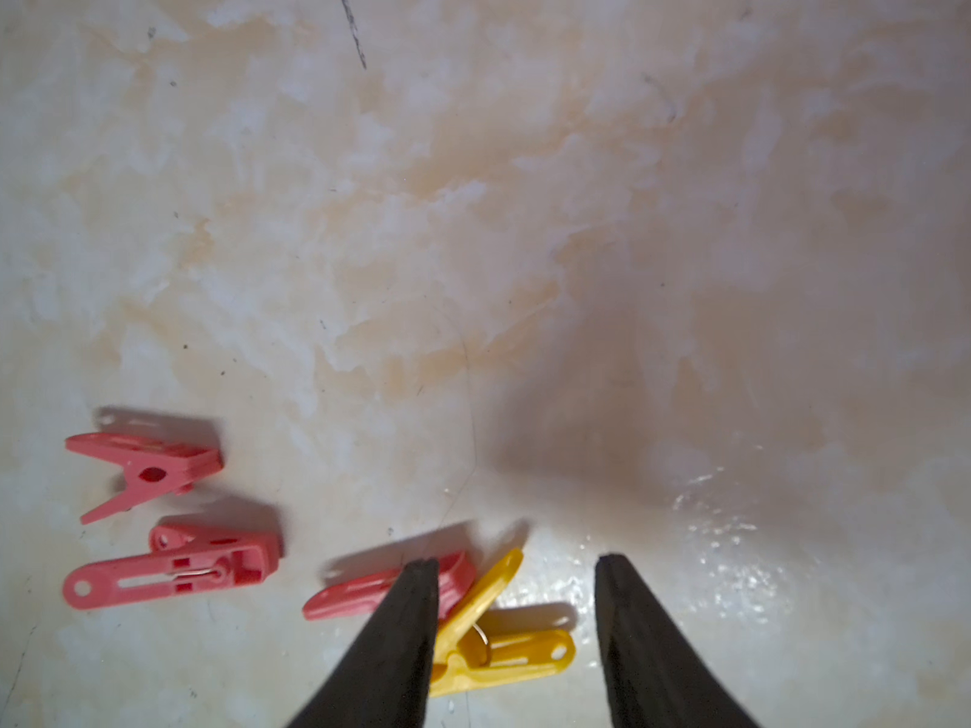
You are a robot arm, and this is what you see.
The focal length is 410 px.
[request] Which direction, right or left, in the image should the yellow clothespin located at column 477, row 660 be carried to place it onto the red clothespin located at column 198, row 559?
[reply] left
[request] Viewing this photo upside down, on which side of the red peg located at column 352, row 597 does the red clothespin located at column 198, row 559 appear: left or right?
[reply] right
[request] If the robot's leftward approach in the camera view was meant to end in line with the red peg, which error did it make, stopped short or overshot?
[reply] stopped short
